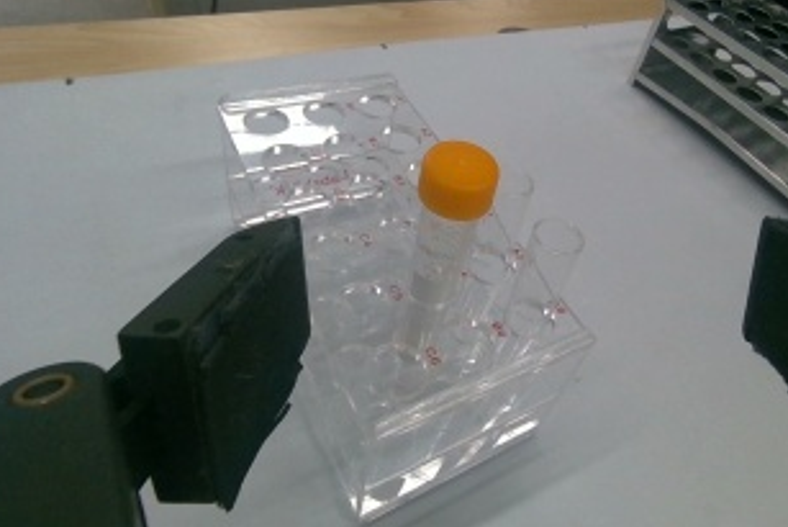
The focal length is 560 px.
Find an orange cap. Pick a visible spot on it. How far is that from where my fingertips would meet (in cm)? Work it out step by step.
Where the fingertips would meet: pixel (516, 276), depth: about 11.4 cm
Orange cap: pixel (460, 168), depth: about 14.5 cm
Ahead = object depth - fingertip depth = 14.5 - 11.4 = 3.1 cm
Right of the fingertips: about -1.2 cm
Down from the fingertips: about -2.6 cm
Total distance = sqrt(ahead^2 + right^2 + down^2) = sqrt(3.1^2 + (-1.2)^2 + (-2.6)^2) = 4.2 cm
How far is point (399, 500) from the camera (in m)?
0.200
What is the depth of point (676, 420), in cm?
24.8
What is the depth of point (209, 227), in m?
0.269
